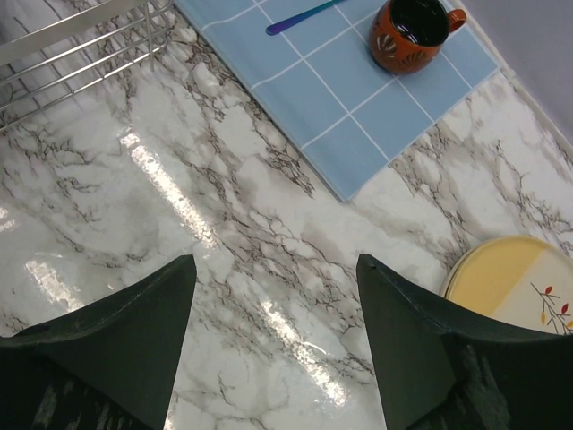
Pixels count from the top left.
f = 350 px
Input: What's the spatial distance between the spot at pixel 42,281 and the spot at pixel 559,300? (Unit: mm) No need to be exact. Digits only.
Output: 530
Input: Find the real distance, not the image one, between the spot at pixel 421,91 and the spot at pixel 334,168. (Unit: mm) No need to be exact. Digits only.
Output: 160
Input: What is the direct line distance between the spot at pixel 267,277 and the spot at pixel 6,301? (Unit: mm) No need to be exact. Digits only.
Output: 223
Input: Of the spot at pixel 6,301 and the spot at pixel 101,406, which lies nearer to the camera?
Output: spot at pixel 101,406
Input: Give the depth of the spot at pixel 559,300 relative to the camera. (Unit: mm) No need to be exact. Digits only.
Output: 394
